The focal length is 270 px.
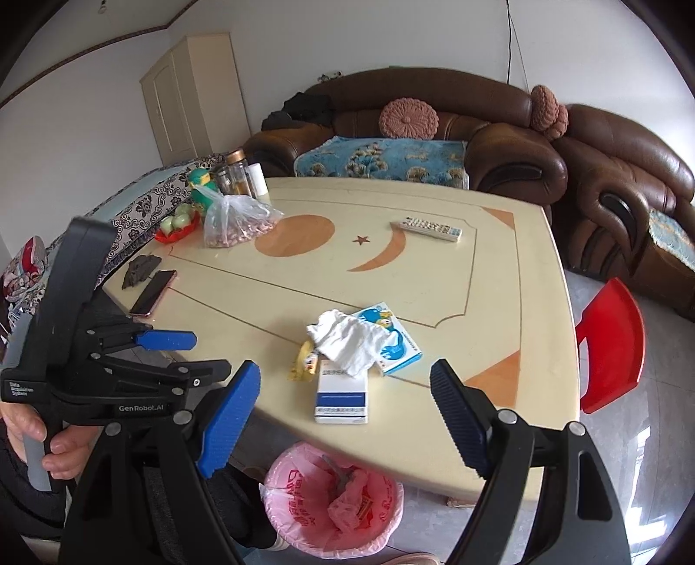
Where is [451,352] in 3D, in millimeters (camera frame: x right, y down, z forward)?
(153, 84, 353)

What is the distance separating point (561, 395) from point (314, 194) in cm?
83.5

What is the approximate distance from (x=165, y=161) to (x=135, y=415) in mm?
3749

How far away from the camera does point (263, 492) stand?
38.2cm

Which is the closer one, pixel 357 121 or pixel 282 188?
pixel 282 188

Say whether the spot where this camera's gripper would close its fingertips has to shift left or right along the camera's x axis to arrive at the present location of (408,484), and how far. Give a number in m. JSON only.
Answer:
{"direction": "right", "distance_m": 0.076}

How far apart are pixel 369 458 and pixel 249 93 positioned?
305.8 cm

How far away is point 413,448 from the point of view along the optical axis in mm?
266

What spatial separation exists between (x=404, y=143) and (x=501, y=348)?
1294 millimetres

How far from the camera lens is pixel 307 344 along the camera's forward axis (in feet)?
1.144

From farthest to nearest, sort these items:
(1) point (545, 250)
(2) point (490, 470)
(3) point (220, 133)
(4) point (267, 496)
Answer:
(3) point (220, 133) → (1) point (545, 250) → (4) point (267, 496) → (2) point (490, 470)

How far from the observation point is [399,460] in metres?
0.258

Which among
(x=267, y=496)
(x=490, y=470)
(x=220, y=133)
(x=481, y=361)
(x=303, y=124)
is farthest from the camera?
(x=220, y=133)

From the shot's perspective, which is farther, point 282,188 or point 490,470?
point 282,188

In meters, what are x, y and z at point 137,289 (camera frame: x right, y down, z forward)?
(-0.586, -0.011, 0.588)

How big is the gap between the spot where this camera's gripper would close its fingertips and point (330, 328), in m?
0.230

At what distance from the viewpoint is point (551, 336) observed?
33.3 centimetres

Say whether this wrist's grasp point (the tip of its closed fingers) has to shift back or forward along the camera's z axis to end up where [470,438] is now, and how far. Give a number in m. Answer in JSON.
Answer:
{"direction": "back", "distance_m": 0.055}

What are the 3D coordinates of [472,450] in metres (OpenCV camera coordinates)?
(0.043, 0.053, 0.071)

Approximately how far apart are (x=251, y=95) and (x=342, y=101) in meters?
1.280

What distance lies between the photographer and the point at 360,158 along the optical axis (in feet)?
4.059

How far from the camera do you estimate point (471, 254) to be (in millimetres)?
504

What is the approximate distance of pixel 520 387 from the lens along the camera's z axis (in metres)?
0.290

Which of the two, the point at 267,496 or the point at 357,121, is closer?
the point at 267,496

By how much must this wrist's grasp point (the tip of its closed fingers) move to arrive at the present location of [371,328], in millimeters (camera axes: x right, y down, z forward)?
(33, 7, 205)

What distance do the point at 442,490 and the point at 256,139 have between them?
6.017 ft

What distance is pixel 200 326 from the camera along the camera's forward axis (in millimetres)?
456
